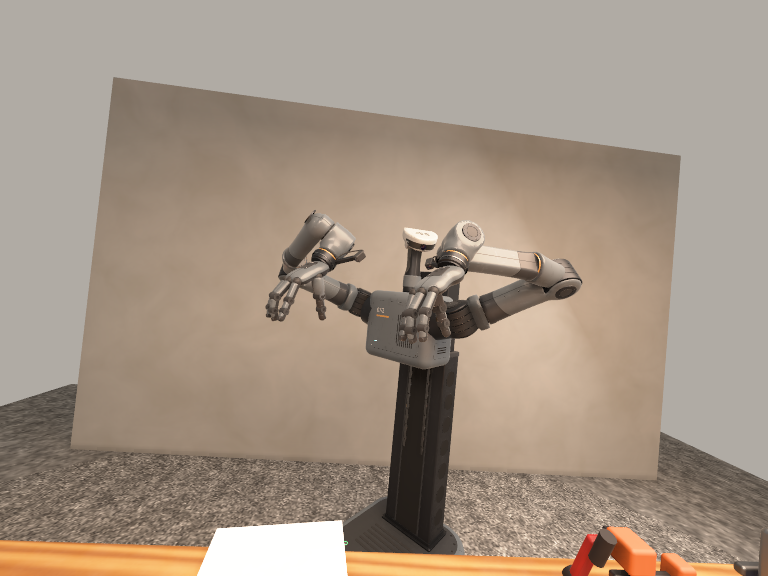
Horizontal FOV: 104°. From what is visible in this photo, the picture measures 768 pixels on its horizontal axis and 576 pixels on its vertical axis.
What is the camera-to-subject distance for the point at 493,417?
2.110m

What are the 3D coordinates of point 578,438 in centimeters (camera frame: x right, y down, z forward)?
(139.1, 107.6, 215.4)

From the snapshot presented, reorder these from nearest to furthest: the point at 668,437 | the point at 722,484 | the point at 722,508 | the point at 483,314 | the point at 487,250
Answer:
1. the point at 487,250
2. the point at 483,314
3. the point at 722,508
4. the point at 722,484
5. the point at 668,437

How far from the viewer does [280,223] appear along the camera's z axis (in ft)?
6.632

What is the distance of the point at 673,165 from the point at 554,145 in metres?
0.932

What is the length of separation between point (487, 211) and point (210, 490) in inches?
94.73

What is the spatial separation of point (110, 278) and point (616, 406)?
11.711 feet

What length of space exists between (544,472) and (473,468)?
1.698ft

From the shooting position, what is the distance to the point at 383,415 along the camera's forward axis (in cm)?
205.4

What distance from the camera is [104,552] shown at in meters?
0.426

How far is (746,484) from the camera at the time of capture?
2.258m

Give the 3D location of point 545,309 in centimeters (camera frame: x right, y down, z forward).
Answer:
(115.3, 15.3, 215.0)

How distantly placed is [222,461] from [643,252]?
3255 millimetres

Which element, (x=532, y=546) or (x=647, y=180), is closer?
(x=532, y=546)

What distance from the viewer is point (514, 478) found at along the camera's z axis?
204.7cm

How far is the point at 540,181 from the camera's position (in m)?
2.161

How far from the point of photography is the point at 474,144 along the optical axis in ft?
6.985

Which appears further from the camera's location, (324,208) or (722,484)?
(722,484)

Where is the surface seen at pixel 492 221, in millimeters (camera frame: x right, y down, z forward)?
(767, -470, 2130)

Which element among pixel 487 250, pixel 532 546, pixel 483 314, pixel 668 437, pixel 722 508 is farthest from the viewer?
pixel 668 437

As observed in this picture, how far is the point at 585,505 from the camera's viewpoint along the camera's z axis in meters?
1.831

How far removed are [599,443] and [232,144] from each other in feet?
10.816

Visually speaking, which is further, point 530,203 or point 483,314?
point 530,203
